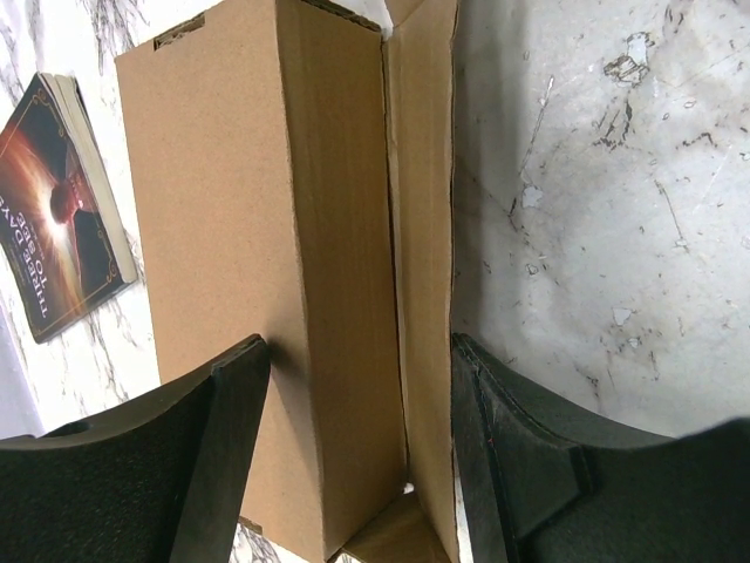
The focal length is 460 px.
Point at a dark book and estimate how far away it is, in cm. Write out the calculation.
Pixel: (63, 241)
Endpoints: (20, 104), (86, 313)
Size in the image = sqrt((86 - 20)^2 + (313 - 104)^2) = 219 px
Physical size ≈ 15.1 cm
Depth = focal length * physical size / size in the image = 460 * 15.1 / 219 = 31.7 cm
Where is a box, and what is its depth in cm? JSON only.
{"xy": [290, 147], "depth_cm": 13.0}
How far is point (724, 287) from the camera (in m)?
0.117
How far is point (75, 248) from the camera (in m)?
0.328
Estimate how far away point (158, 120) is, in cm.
16.2
